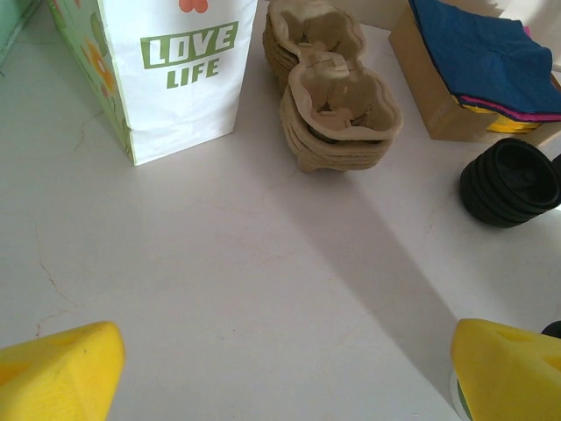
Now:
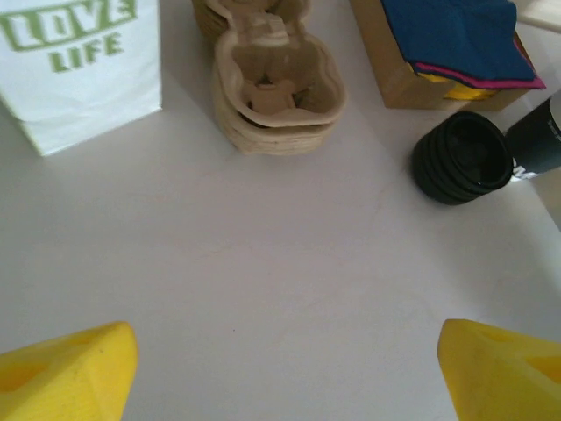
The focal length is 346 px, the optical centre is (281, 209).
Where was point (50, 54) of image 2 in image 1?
[168, 73]
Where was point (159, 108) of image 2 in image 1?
[231, 130]
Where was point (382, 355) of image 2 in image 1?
[442, 368]
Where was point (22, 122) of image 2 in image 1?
[131, 131]
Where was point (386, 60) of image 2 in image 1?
[430, 97]
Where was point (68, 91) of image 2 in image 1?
[171, 106]
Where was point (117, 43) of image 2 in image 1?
[216, 67]
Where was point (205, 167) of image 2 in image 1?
[271, 181]
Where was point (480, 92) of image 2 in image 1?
[522, 125]
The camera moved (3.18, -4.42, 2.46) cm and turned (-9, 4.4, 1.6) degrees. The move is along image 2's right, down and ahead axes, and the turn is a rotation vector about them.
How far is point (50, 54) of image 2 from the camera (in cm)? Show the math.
In image 1: (168, 73)
Lens distortion: small
With the camera's turn undone = (168, 73) rotated by (9, -4.4, -1.6) degrees = (122, 4)
Disparity in x = 122 - 50 = 72 px
Pixels from centre = 122 - 281 = -159 px
Depth = (focal length · move right - pixels from centre · move ahead) / disparity = (346 · 3.18 - (-159) · 2.46) / 72 = (1100.28 - (-391.14)) / 72 = 1491.42 / 72 = 20.7 cm
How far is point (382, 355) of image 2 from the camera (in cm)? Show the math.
In image 1: (442, 368)
Lens distortion: small
With the camera's turn undone = (442, 368) rotated by (9, -4.4, -1.6) degrees = (406, 299)
Disparity in y = 299 - 355 = -56 px
Pixels from centre = 299 - 209 = 90 px
Depth = (focal length · move down - pixels from centre · move ahead) / disparity = (346 · (-4.42) - 90 · 2.46) / (-56) = (-1529.32 - 221.4) / (-56) = -1750.72 / (-56) = 31.3 cm
